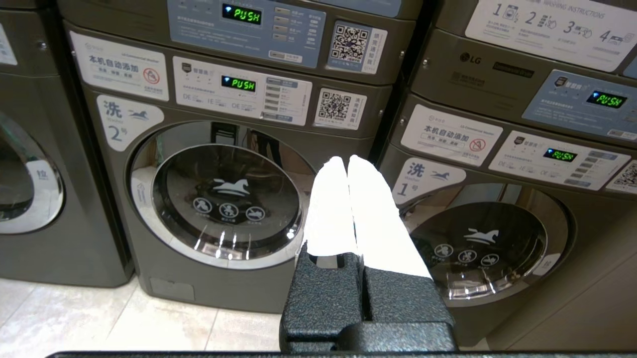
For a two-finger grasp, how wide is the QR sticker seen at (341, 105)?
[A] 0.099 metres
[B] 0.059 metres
A
